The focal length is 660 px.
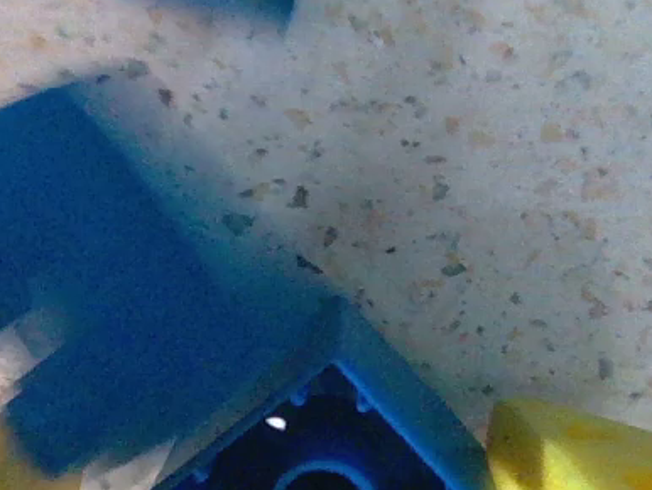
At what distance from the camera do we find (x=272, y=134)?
0.094m

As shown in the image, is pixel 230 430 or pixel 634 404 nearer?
pixel 230 430

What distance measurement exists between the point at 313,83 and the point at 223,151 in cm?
1.6

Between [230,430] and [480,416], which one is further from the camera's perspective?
[480,416]

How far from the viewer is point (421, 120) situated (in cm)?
9.2

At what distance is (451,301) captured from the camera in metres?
0.099

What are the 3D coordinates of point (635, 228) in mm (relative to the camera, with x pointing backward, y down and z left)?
(-95, -2, -43)

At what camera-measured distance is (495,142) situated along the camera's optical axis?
93mm

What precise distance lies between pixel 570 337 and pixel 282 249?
4.3 cm

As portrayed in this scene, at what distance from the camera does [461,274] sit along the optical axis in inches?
3.85

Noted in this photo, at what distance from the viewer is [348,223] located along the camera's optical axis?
0.317ft

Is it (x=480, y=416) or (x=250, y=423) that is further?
(x=480, y=416)

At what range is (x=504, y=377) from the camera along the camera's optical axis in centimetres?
10.2

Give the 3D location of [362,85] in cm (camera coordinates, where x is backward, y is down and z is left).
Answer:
(-9.1, -2.2, -0.5)

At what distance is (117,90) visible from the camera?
9.3 centimetres

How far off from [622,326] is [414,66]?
4.8cm

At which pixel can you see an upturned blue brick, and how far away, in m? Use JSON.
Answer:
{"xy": [330, 487], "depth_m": 0.092}

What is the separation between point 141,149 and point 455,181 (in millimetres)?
45
